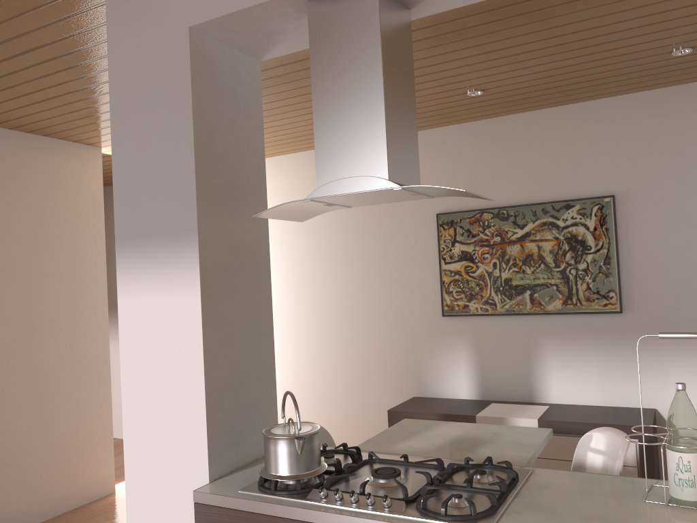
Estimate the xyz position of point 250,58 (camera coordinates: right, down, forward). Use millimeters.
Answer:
(-380, -784, 2330)

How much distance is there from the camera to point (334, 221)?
516 cm

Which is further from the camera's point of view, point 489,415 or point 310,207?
point 489,415

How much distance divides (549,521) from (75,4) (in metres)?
2.48

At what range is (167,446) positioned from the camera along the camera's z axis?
2079 mm

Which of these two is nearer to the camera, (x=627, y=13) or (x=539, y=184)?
(x=627, y=13)

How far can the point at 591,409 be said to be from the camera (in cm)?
401

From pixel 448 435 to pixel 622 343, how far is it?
1772 millimetres

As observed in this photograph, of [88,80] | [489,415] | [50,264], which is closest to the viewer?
[88,80]

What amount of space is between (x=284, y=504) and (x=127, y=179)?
125 centimetres

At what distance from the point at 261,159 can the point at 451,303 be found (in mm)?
2654

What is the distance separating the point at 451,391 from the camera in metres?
4.65

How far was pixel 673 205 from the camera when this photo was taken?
393 centimetres

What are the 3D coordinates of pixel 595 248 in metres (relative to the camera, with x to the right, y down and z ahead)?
(1.70, -0.09, 4.14)

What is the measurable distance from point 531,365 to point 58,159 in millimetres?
3773

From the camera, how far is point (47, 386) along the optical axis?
4255 mm

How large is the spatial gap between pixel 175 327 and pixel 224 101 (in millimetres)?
825

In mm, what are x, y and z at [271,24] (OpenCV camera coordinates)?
(-260, -806, 2051)

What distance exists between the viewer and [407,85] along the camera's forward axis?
1931 mm

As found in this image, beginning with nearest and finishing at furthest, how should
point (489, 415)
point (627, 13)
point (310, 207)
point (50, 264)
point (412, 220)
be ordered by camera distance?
point (310, 207) → point (627, 13) → point (489, 415) → point (50, 264) → point (412, 220)

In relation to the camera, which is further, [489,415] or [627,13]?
[489,415]

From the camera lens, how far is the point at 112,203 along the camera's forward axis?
648cm

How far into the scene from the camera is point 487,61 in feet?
10.8
